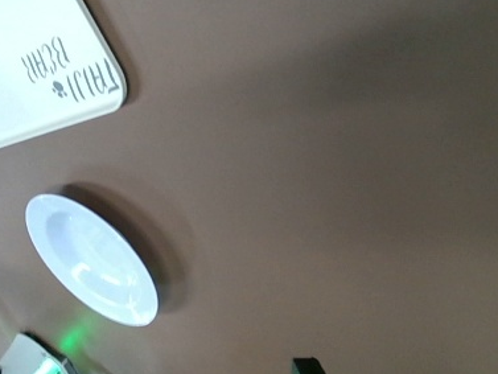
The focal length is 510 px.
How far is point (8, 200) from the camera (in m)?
0.78
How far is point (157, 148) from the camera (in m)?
0.51
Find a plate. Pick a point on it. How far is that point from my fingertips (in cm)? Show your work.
Where the fingertips would meet: at (142, 366), depth ≈ 16.4 cm
Plate: at (83, 250), depth ≈ 71.3 cm
Ahead = object depth − fingertip depth = 71.3 − 16.4 = 54.9 cm
Right of the fingertips ≈ -11.8 cm
Down from the fingertips ≈ 3.8 cm
Straight-line distance = √(ahead² + right² + down²) = √(54.9² + (-11.8)² + 3.8²) = 56.3 cm
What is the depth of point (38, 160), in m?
0.66
